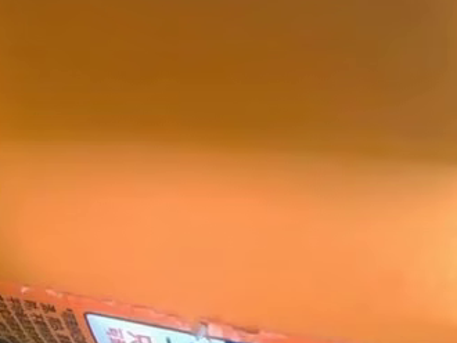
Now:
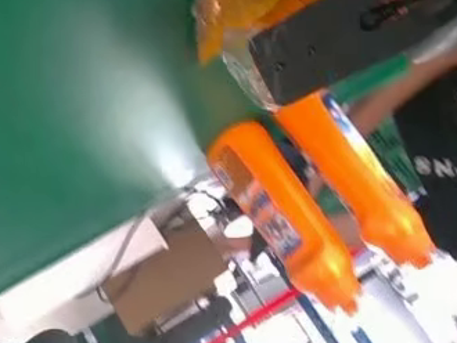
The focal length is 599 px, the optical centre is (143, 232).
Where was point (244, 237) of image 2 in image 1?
out of view
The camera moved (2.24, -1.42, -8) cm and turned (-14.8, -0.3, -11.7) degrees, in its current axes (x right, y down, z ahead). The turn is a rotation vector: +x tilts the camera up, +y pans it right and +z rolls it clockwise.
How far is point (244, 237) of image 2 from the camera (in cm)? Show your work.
In image 1: out of view, so can't triangulate
Depth by eye ≈ 113.3 cm
